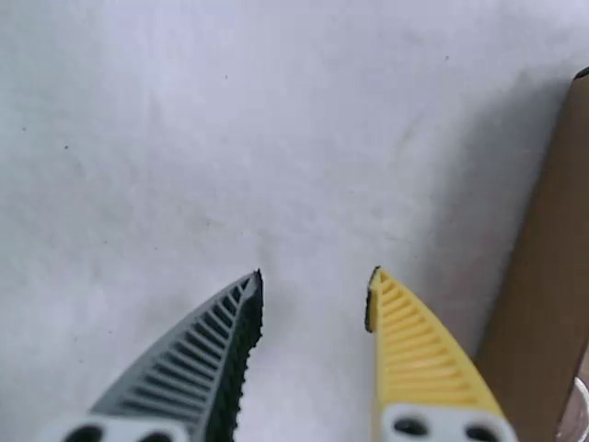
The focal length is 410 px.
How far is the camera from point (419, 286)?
15.4 cm

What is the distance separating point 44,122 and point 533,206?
0.586ft

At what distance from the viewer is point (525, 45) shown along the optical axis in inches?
6.02

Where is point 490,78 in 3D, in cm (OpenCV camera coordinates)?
(7.2, -5.3, 15.3)

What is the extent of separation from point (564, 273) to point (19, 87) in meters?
0.19

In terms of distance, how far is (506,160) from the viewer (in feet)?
0.50

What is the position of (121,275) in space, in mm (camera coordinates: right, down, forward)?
(-63, 19, 152)

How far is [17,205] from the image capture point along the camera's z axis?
0.497 ft

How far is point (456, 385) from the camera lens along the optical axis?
0.09 metres

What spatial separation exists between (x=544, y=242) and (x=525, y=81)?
0.201 feet

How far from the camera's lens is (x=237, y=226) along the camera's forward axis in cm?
15.3

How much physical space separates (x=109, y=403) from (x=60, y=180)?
0.334 ft

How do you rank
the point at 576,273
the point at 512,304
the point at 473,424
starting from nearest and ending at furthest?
1. the point at 473,424
2. the point at 576,273
3. the point at 512,304

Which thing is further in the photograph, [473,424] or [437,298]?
[437,298]

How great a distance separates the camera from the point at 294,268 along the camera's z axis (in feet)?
0.50

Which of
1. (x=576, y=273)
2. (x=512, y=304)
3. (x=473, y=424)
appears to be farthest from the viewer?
(x=512, y=304)

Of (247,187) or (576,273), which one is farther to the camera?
(247,187)

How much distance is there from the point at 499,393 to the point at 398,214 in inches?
2.63

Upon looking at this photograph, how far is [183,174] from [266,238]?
38mm

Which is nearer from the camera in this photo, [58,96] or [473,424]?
[473,424]

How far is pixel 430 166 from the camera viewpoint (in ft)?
0.50

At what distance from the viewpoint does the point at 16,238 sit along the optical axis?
152 mm

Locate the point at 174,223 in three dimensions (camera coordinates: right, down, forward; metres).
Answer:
(-0.044, 0.000, 0.152)
